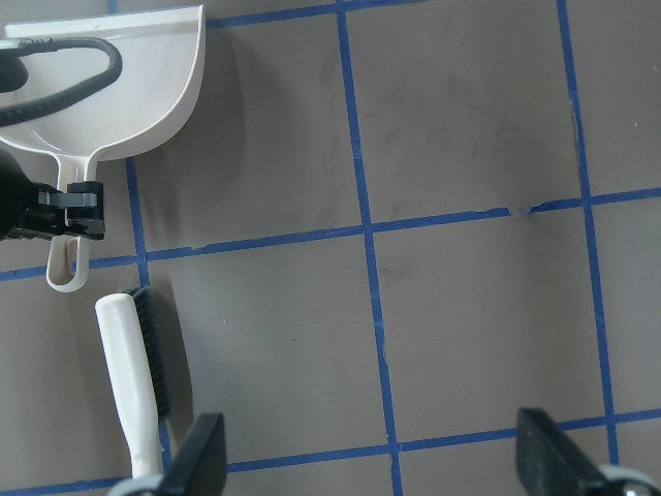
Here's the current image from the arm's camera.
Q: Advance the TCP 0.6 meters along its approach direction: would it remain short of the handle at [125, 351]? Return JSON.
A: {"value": false}
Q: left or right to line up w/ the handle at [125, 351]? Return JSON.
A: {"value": "left"}
